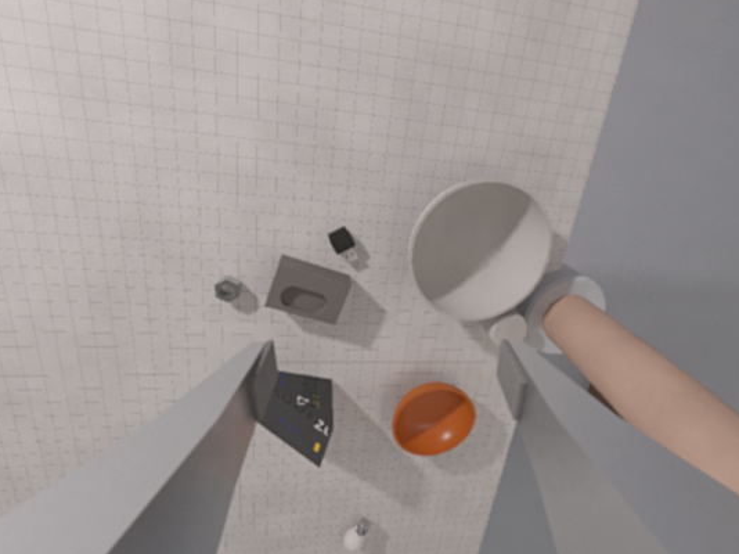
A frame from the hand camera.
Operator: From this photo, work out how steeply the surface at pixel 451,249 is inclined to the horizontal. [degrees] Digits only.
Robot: 0
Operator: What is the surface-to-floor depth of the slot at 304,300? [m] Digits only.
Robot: 0.006
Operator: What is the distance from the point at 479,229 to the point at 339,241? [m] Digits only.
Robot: 0.129
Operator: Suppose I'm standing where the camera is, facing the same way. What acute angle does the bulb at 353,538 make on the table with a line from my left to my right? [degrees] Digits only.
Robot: 61
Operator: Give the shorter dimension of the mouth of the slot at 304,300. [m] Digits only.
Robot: 0.021
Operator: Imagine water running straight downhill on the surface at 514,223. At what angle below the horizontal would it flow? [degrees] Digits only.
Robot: 39
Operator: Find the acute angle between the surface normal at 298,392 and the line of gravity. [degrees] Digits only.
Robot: 90
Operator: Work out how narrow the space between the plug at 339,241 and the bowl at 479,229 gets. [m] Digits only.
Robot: 0.046
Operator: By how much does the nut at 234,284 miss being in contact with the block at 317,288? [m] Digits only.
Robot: 0.022
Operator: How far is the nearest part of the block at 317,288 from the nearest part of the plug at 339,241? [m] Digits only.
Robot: 0.012
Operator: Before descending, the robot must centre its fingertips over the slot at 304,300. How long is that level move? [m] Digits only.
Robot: 0.097
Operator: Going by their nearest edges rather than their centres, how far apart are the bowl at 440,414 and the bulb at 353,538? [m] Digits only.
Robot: 0.127
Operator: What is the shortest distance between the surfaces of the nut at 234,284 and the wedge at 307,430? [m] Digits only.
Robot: 0.071
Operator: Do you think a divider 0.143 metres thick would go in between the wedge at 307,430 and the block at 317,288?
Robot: No
